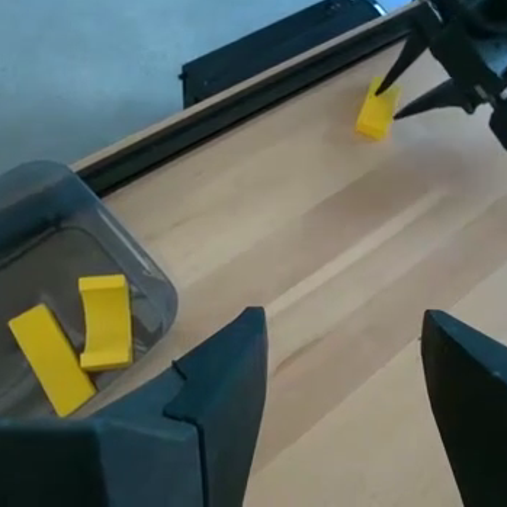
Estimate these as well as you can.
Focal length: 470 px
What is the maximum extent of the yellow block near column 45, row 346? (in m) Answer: about 0.073 metres
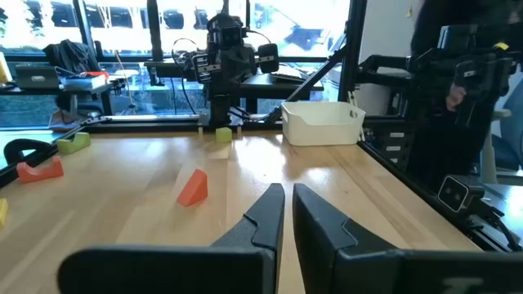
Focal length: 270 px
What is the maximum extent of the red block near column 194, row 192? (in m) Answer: about 0.059 metres
